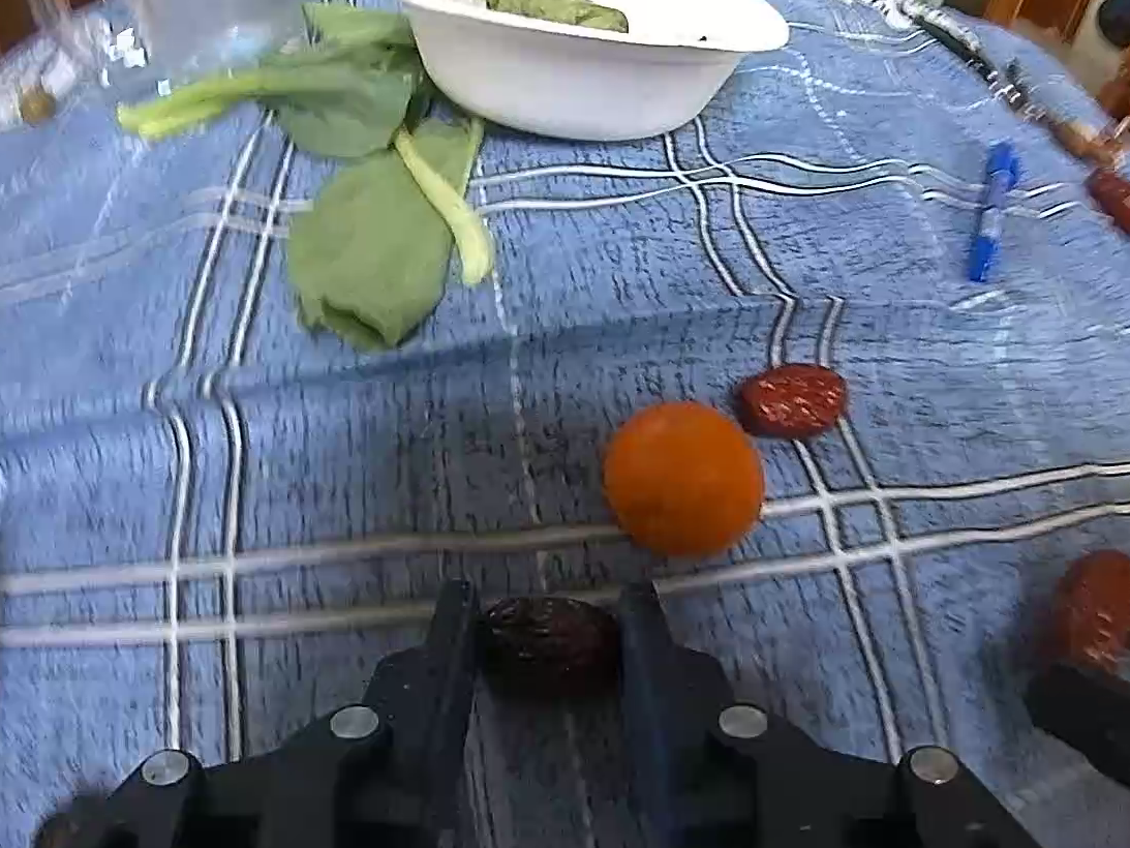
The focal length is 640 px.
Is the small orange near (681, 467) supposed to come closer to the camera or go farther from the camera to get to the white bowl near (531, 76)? farther
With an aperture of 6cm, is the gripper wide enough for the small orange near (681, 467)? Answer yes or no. Yes.
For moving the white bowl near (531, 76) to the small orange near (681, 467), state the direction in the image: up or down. down
